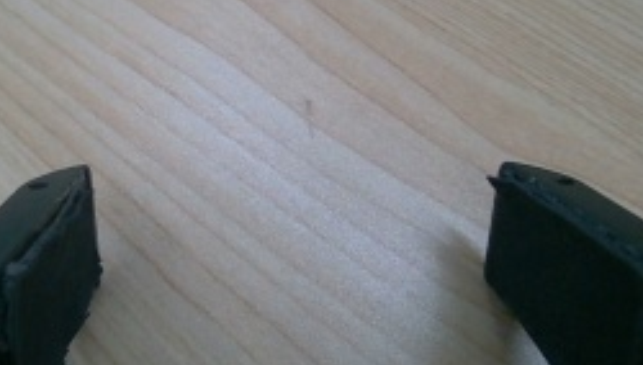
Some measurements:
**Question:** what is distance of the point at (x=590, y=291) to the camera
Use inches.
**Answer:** It's about 2.9 inches away.

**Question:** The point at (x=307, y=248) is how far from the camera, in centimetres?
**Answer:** Roughly 10.8 centimetres from the viewpoint.

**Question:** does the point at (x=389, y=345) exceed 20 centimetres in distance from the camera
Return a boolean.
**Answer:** false

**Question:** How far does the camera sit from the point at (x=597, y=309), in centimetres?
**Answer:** 7.1 centimetres.

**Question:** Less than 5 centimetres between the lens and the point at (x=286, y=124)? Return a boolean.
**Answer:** false

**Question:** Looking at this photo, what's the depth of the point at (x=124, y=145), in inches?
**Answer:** I'd say 4.5 inches.

